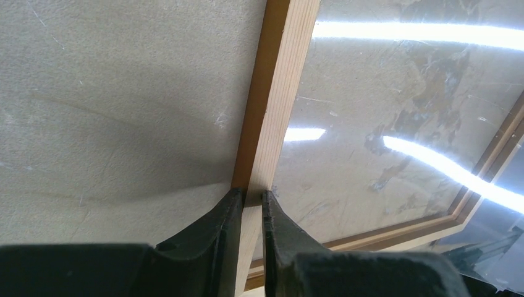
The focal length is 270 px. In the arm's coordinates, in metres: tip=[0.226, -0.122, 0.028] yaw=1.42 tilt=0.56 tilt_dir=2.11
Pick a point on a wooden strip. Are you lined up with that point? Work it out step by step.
Wooden strip: at (290, 15)
Spot straight below the gripper: (240, 178)
Offset right in the picture ≈ 0.020 m
Offset up in the picture ≈ 0.089 m
Picture right, in the arm's axes = (cos(yaw), sin(yaw)) = (cos(1.42), sin(1.42)) = (0.150, 0.989)
Picture up, in the arm's axes = (-sin(yaw), cos(yaw)) = (-0.989, 0.150)
Move = offset right * picture right + offset up * picture up = 0.020 * (0.150, 0.989) + 0.089 * (-0.989, 0.150) = (-0.085, 0.033) m
New position = tip + move = (0.226, -0.122) + (-0.085, 0.033) = (0.141, -0.089) m
Length of the move = sqrt((-0.085)^2 + 0.033^2) = 0.091 m
Lined up (within 0.02 m)? 0.091 >= 0.02, so no
